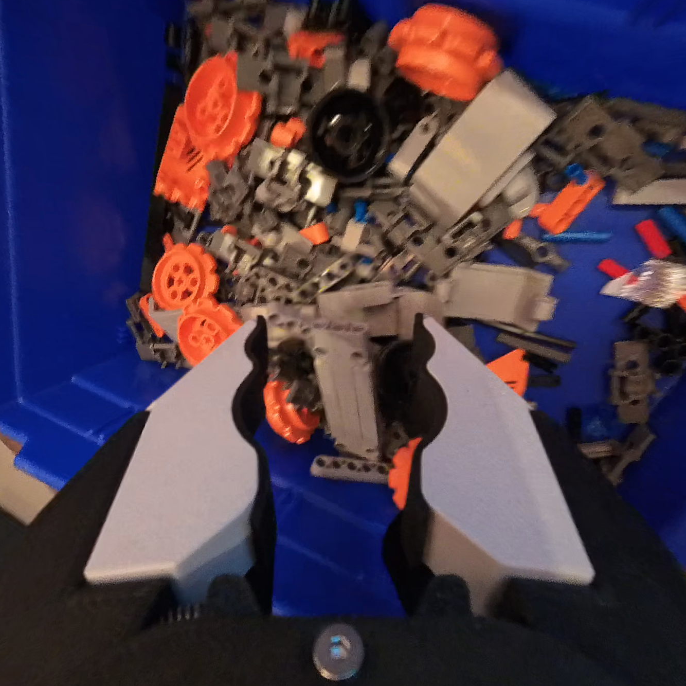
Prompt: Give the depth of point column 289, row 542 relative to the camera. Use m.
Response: Somewhere near 0.168 m.

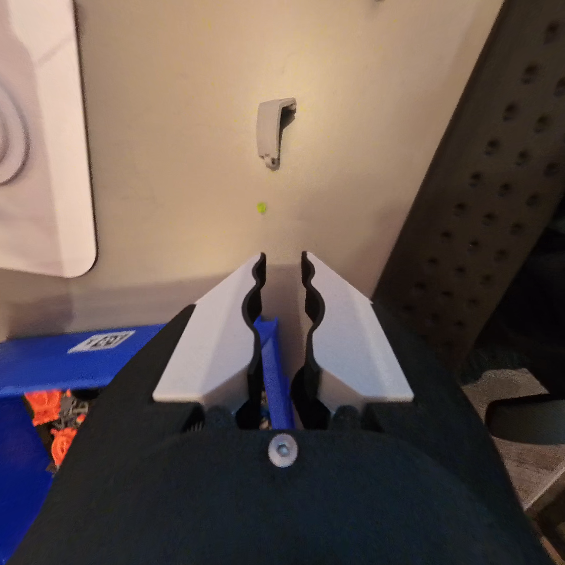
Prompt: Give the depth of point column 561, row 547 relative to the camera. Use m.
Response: Somewhere near 1.192 m.

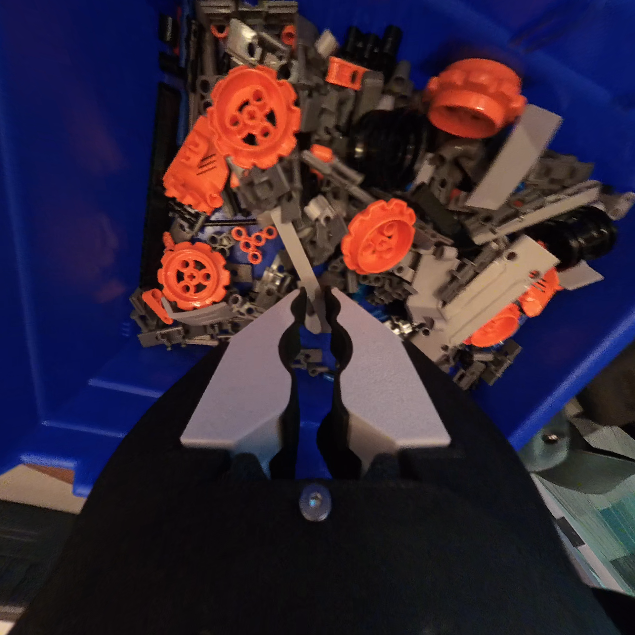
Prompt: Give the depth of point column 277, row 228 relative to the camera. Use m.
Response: Somewhere near 0.136 m.

